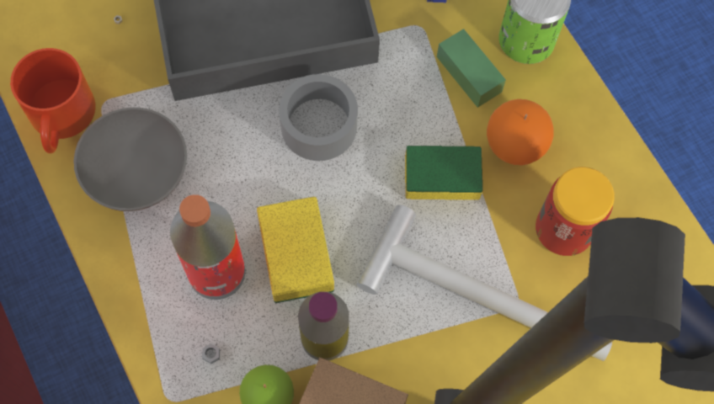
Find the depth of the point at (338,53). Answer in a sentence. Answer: It's 1.35 meters away.
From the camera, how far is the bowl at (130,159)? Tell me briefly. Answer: Around 1.34 meters.
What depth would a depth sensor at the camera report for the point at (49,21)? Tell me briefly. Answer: About 1.41 meters.
